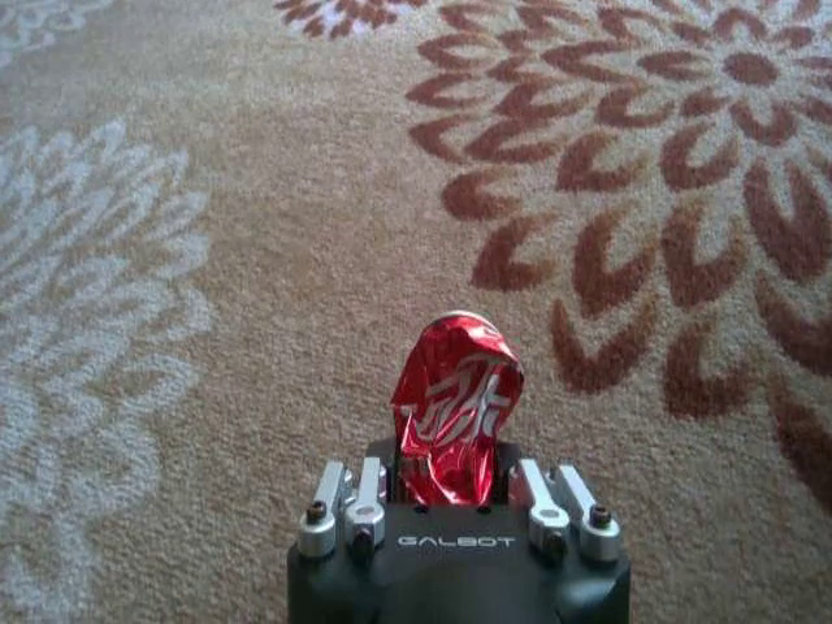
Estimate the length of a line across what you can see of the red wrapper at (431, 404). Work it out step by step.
True span: about 4.6 cm
Edge pixels: (394, 393), (501, 425)
Span in the image = sqrt((501 - 394)^2 + (425 - 393)^2) = 112 px
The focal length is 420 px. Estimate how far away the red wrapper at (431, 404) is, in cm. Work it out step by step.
Distance from the camera = focal length * true span / span in the image = 420 * 4.6 / 112 = 17.2 cm
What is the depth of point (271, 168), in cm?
35.3
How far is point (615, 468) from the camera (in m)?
0.206
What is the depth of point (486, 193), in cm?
31.1
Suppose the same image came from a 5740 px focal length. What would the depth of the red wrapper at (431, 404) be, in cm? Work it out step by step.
Distance from the camera = focal length * true span / span in the image = 5740 * 4.6 / 112 = 235.7 cm
